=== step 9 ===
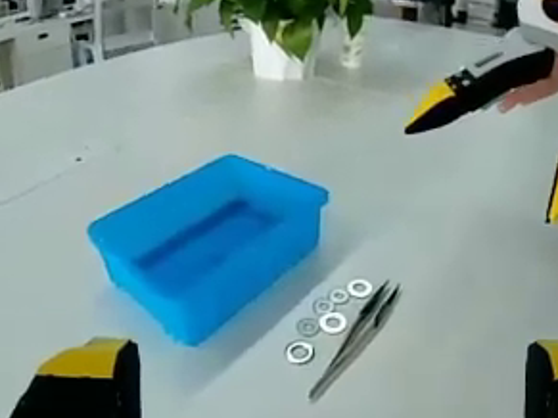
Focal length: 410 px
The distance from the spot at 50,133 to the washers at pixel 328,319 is 561 mm.
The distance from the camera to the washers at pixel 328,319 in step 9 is 287 mm.
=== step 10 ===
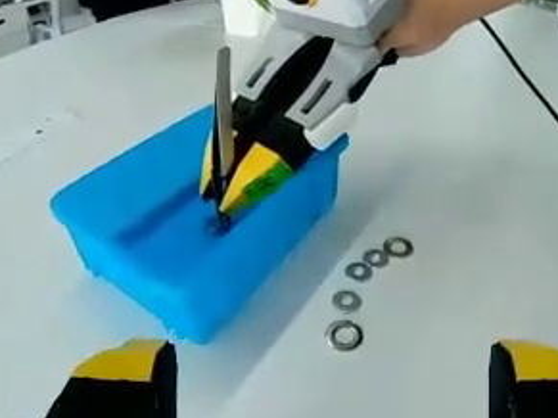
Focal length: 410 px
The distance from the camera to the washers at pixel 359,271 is 241 mm.
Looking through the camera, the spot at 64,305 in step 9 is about 294 mm away.
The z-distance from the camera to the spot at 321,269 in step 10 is 245 mm.
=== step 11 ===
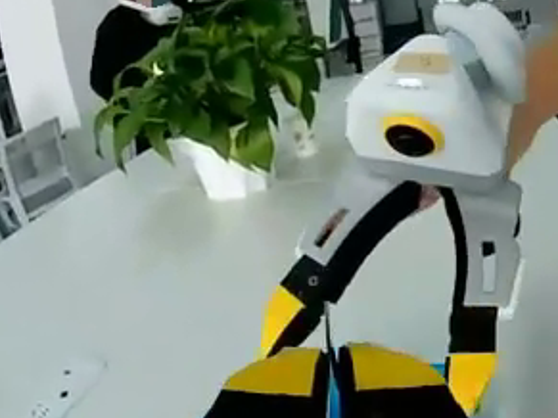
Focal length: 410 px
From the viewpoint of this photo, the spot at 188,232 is 624 mm away.
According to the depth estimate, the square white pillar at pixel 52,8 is 2476 mm from the camera.
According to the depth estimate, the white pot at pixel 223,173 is 683 mm from the camera.
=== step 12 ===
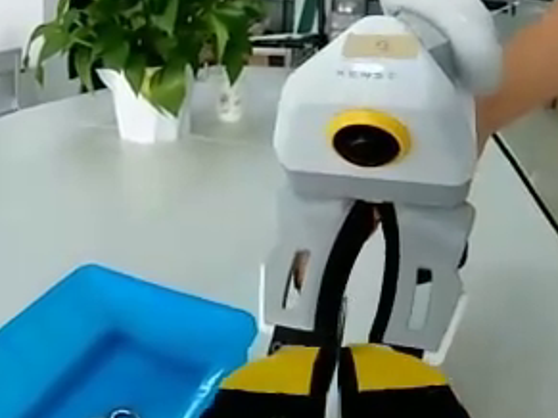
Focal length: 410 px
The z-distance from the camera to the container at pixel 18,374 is 179 mm.
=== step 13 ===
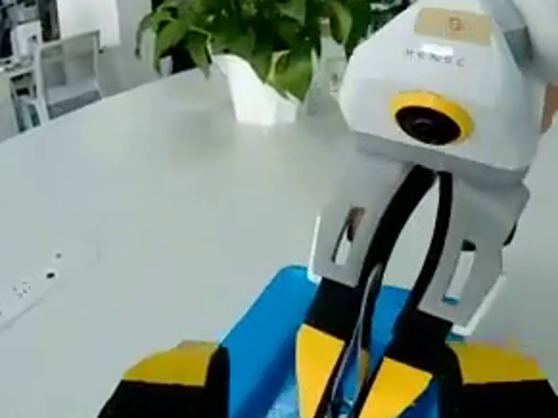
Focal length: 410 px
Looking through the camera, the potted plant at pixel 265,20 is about 541 mm away.
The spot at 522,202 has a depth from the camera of 143 mm.
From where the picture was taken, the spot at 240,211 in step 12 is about 432 mm away.
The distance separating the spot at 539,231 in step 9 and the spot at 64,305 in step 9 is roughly 450 mm.
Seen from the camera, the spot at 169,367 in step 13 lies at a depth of 91 mm.
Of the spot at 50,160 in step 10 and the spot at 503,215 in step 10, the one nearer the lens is the spot at 503,215 in step 10.
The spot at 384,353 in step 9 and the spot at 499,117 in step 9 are 551 mm apart.
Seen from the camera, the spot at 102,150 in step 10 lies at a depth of 377 mm.
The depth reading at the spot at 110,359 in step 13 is 267 mm.
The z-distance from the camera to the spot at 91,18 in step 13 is 2833 mm.
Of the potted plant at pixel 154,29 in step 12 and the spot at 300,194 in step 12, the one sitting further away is the potted plant at pixel 154,29 in step 12.
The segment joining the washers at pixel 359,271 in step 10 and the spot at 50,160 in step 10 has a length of 320 mm.
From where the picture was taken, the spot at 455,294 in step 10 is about 220 mm away.
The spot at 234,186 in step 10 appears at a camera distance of 238 mm.
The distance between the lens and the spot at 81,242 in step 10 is 210 mm.
